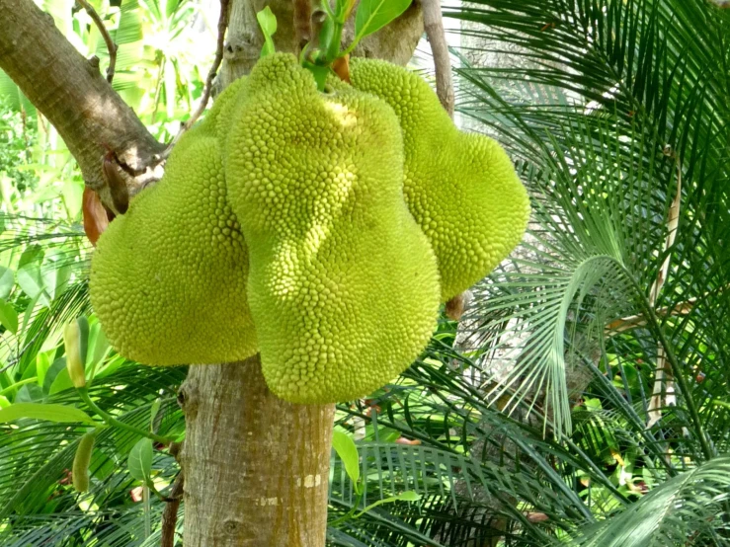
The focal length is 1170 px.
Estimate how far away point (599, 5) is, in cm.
252.7
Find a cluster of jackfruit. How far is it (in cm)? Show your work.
Position in the image: (307, 232)
Endpoints: (97, 309), (509, 161)
Span in pixels = sqrt((509 - 97)^2 + (309 - 161)^2) = 438 px
Real span: about 48.4 cm
Depth = focal length * real span / span in pixels = 1170 * 48.4 / 438 = 129.3 cm
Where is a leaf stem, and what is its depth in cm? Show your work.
Position in the image: (675, 369)
Endpoints: (627, 273), (710, 458)
Span in pixels = sqrt((710 - 627)^2 + (458 - 273)^2) = 203 px
Real span: about 42.2 cm
Depth = focal length * real span / span in pixels = 1170 * 42.2 / 203 = 243.2 cm
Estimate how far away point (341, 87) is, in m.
1.330
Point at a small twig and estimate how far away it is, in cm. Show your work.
Position in the image: (117, 422)
Endpoints: (76, 390), (169, 443)
Span in pixels = sqrt((169 - 76)^2 + (443 - 390)^2) = 107 px
Real span: about 13.7 cm
Depth = focal length * real span / span in pixels = 1170 * 13.7 / 107 = 149.8 cm
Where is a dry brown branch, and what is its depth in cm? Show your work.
Position in the image: (656, 288)
Endpoints: (658, 421), (672, 150)
Span in pixels = sqrt((672 - 658)^2 + (421 - 150)^2) = 271 px
Real span: about 56.9 cm
Depth = focal length * real span / span in pixels = 1170 * 56.9 / 271 = 245.7 cm
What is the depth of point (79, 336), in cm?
145.1
